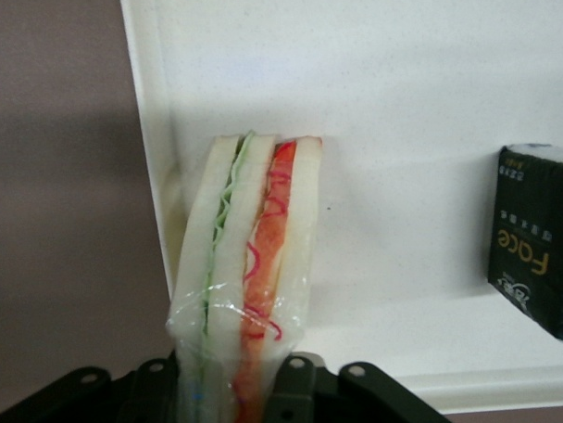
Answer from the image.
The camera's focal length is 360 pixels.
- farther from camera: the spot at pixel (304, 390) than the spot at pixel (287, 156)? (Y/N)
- N
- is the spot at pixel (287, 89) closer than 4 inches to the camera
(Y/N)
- N
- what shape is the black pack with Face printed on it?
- Rectangular block
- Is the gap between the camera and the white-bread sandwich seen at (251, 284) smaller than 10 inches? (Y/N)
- Y
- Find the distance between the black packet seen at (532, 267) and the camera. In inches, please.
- about 5.9 inches
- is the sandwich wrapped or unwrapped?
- It's wrapped in clear plastic.
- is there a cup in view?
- No, no cup
